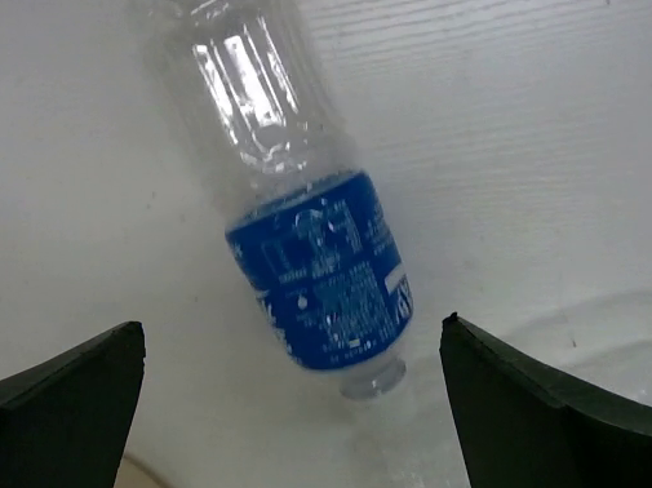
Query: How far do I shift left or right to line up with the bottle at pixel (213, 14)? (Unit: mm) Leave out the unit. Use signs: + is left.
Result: 38
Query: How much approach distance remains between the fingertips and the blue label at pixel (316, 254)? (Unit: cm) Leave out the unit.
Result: 4.5
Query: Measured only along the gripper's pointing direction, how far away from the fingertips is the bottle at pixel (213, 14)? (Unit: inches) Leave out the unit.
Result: 6.1
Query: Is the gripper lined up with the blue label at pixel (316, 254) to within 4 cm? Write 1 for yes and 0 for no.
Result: 1
